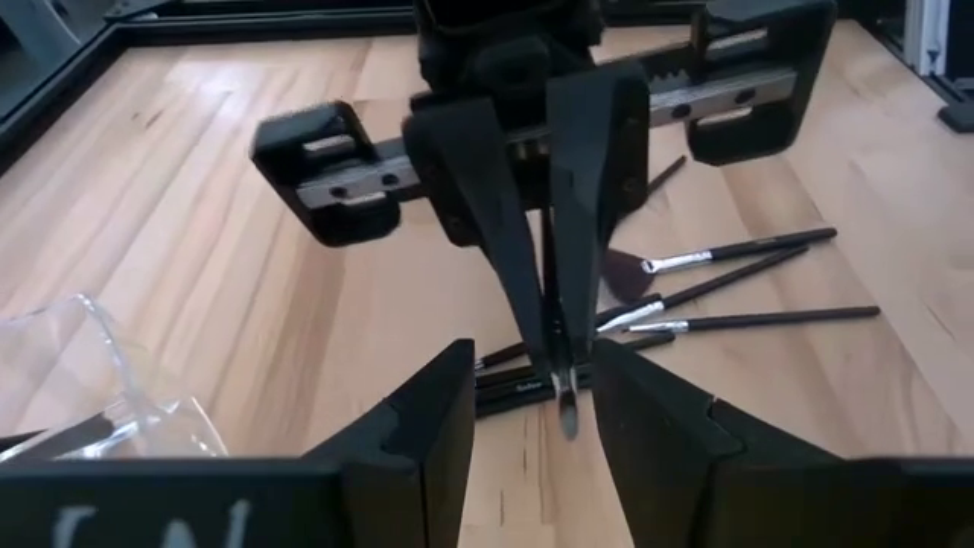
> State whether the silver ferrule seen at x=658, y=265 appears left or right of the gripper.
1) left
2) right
2
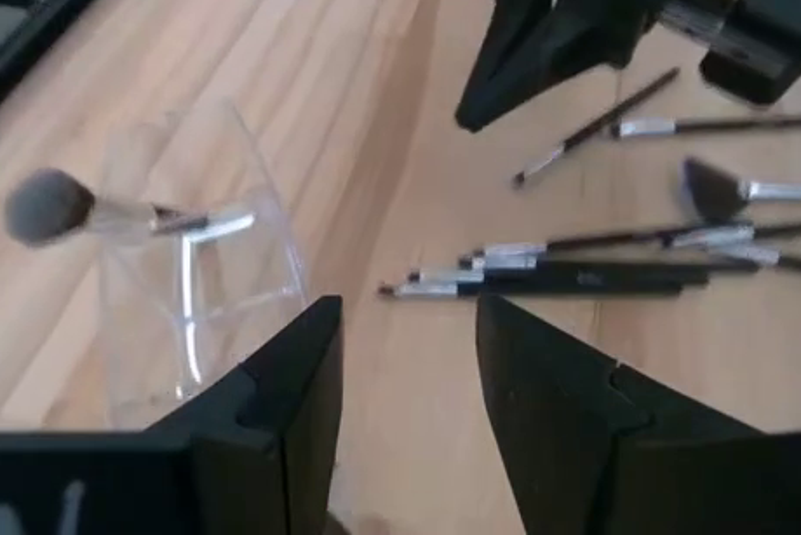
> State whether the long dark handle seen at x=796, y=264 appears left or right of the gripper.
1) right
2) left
1
